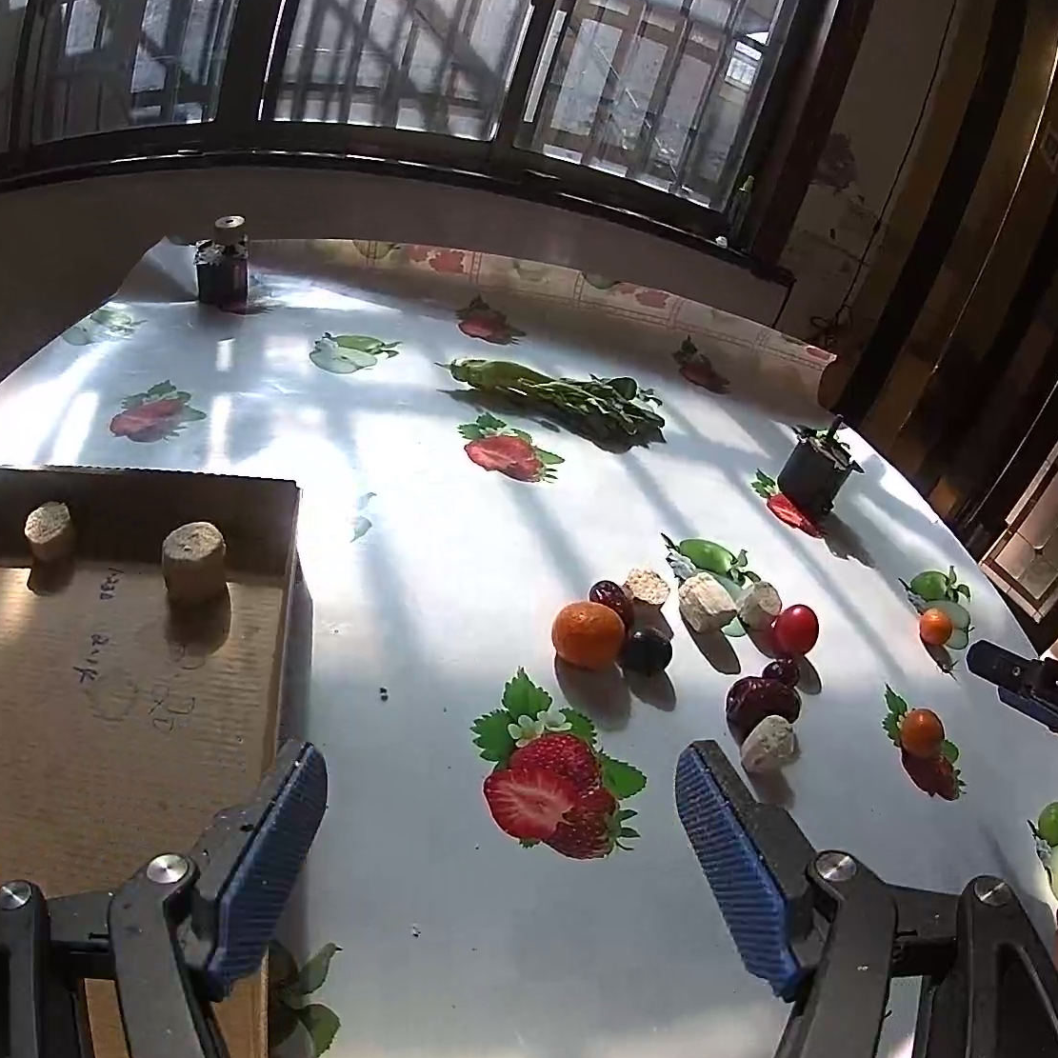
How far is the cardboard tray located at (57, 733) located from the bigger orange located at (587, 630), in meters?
Best guess: 0.245 m.

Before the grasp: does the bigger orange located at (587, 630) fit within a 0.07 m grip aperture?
Yes

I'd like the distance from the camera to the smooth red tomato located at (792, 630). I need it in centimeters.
The camera is 32.1 cm from the smooth red tomato located at (792, 630).

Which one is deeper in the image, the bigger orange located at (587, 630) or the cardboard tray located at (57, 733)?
The bigger orange is more distant.

